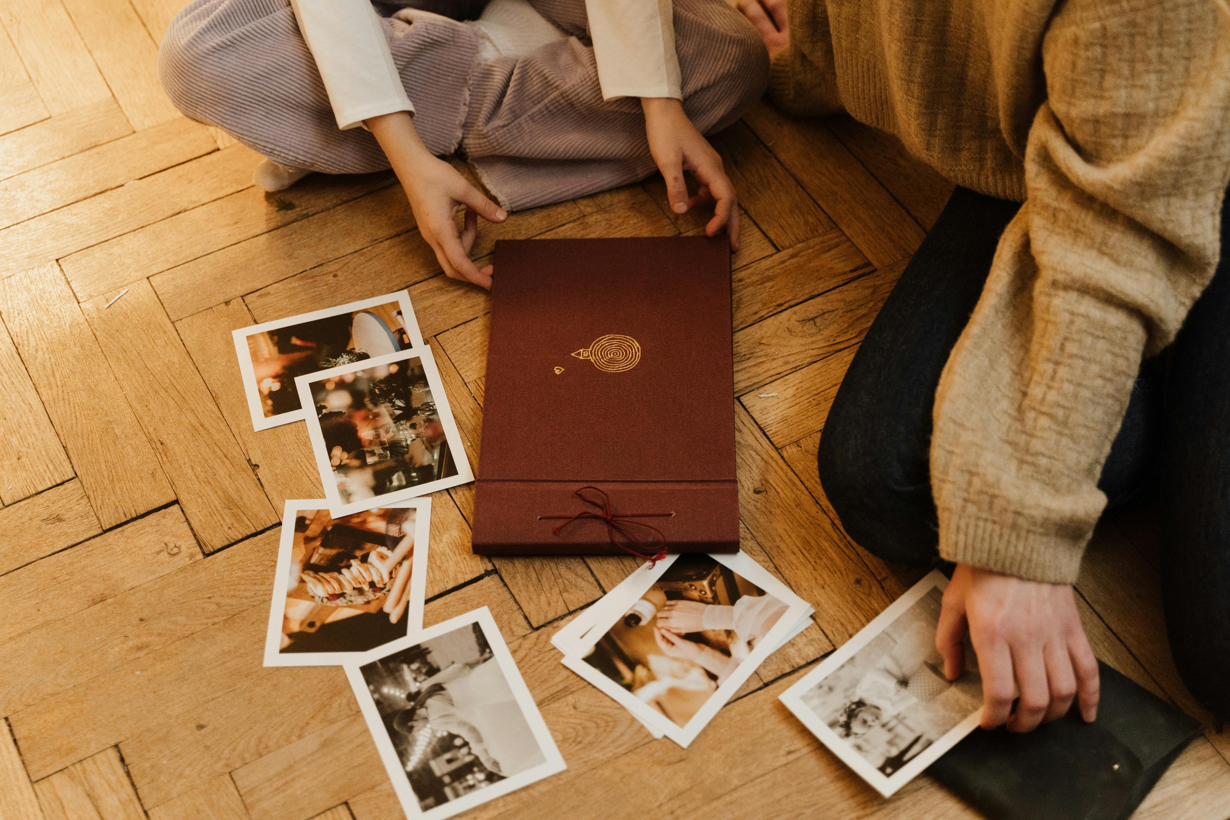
### From the photograph of a person at <686, 639>, how far is the scattered photo print at <892, 692>?
5.9 in.

### Hey, how wide's the scattered photo print at <892, 692>?
4.3 in.

### longest dimension the ribbed sweater cuff
3.5 in.

### Quick one: depth of the scattered photo print at <892, 692>?
35.1 in.

